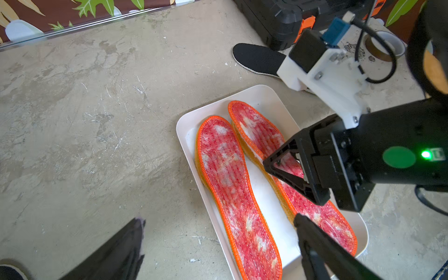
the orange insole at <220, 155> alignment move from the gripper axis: 0.4cm to the left and 5.1cm down.
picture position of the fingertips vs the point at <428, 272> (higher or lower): Higher.
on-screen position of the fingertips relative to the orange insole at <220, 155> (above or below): Below.
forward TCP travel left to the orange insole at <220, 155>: 15.0cm.
